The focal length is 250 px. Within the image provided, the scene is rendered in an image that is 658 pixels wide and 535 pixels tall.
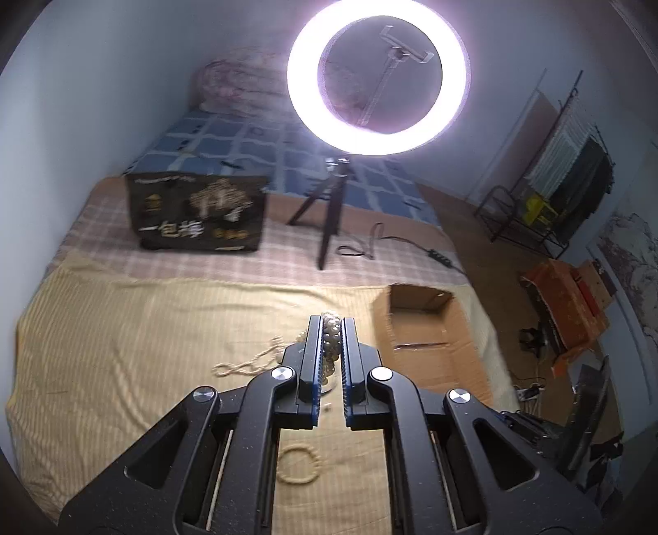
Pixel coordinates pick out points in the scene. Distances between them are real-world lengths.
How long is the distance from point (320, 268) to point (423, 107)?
33.7 centimetres

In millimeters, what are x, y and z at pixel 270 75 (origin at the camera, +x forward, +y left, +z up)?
(827, 243, 759)

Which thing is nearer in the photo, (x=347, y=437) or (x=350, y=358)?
(x=350, y=358)

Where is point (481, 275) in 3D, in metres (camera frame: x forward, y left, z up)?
(1.337, -0.920, -0.093)

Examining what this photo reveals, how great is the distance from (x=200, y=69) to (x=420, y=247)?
112.3 centimetres

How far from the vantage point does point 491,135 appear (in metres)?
1.594

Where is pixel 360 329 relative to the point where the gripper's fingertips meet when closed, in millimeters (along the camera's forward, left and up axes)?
(281, -51, -81)

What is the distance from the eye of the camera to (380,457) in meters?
0.270

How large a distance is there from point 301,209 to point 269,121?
0.713 m

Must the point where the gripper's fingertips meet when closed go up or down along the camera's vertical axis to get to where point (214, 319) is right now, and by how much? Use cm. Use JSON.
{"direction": "down", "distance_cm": 5.3}

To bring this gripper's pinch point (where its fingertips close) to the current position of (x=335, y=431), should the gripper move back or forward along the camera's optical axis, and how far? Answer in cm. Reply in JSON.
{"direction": "forward", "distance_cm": 15.4}

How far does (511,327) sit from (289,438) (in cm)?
136.2

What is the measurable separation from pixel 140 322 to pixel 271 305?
0.209 metres

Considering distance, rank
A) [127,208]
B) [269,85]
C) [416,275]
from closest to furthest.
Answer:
[127,208]
[416,275]
[269,85]

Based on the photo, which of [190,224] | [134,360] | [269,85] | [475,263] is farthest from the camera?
[475,263]

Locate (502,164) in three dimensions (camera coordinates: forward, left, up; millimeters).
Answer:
(1786, -1566, 862)

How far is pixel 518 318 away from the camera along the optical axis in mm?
1189

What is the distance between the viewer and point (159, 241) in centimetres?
36.5

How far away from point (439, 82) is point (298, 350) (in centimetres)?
38.3

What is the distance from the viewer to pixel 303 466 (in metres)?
0.239

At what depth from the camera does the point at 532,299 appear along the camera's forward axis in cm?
135.4

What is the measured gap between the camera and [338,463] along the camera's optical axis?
9.96 inches

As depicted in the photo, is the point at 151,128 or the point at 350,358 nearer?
the point at 350,358

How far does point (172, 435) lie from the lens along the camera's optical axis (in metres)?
0.046

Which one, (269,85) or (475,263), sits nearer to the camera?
(269,85)

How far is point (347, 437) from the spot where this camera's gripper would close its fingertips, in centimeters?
25.7

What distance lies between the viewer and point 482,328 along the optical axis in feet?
1.639
